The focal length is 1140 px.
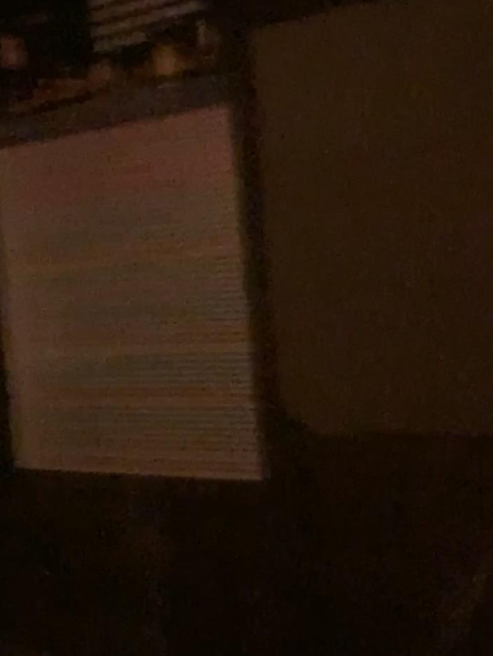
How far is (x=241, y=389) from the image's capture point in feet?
8.94

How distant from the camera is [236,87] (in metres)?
2.64

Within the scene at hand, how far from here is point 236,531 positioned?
2774 mm

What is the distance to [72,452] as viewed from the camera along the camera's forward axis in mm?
3073

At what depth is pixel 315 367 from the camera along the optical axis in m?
2.60

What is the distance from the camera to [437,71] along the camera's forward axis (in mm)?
2343

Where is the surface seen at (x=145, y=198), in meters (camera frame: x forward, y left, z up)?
(2.83, 0.25, 0.32)

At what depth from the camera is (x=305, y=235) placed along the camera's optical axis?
257cm

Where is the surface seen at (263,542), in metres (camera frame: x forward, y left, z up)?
(2.73, -0.04, -0.51)

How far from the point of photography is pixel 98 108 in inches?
114

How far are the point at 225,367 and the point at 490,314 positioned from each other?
70 centimetres

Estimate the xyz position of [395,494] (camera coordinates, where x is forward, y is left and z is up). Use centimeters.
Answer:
(250, -33, -37)

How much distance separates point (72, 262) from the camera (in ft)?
9.83
